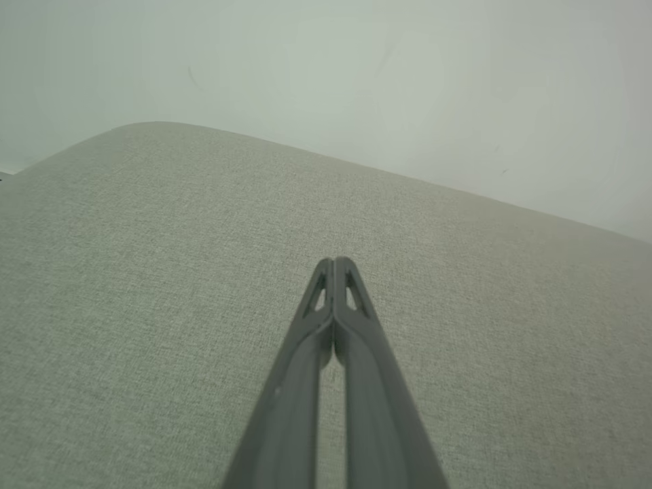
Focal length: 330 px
Where along the depth axis is the spot at pixel <480, 242>, counting from the camera in cm?
=> 33.4cm
closest to cam between the spot at pixel <136, 265> and the spot at pixel <410, 267>?
=> The spot at pixel <136, 265>
What's the extra depth of the spot at pixel <488, 81> beyond the spot at pixel <53, 322> in cm?
=> 36.4cm
How much distance lies between the spot at pixel <53, 322> and the spot at pixel <480, 242>, point to point in cm?
=> 35.1cm
Find out if the spot at pixel <308, 203> is farther than 10cm from the camera
=> Yes
Estimate how far from the lens the spot at pixel <621, 64> is. In cm, please.
=> 50.6cm
Not the pixel distance, the real one: how far is the spot at pixel <410, 267> from the spot at pixel <621, 64> in cm?
=> 55.4cm
